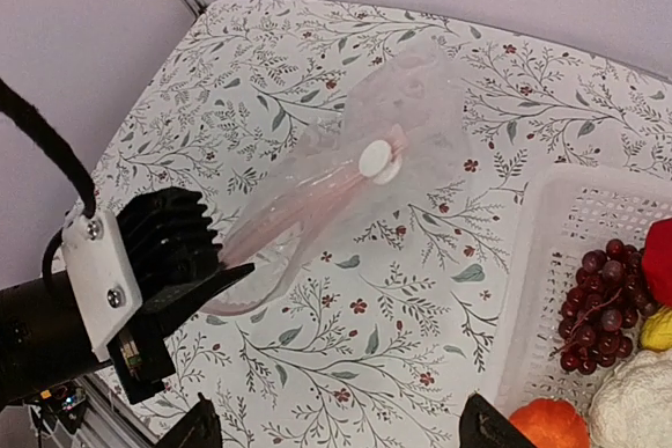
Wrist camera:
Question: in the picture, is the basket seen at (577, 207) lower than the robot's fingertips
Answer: no

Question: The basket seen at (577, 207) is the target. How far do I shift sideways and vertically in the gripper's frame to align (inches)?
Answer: right: 8.7 inches, down: 1.5 inches

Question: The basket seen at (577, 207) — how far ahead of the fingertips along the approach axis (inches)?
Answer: 8.7 inches

